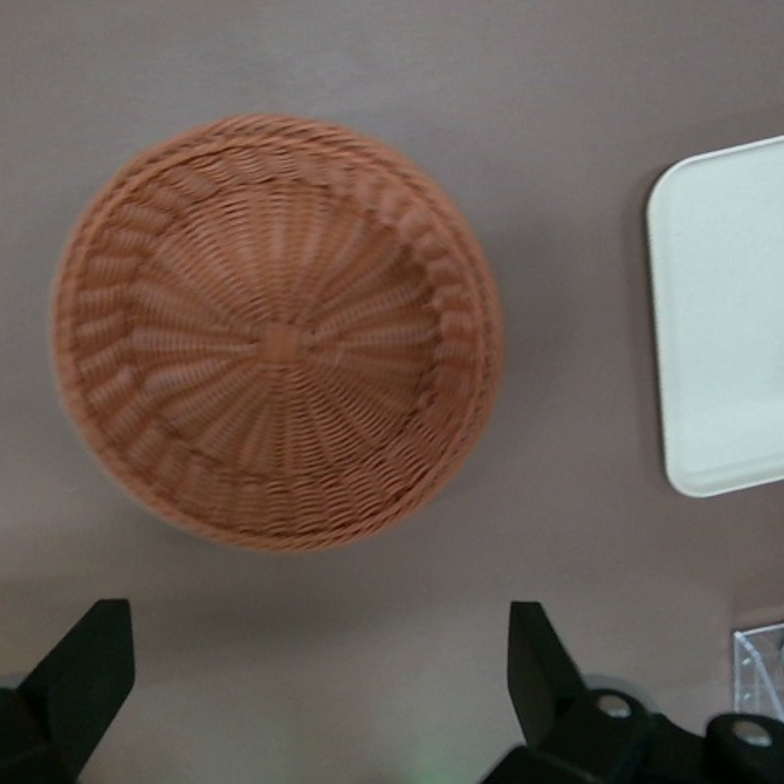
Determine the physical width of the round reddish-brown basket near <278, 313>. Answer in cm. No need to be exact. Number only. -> 29
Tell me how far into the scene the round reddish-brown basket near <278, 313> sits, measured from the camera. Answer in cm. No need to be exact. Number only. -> 45
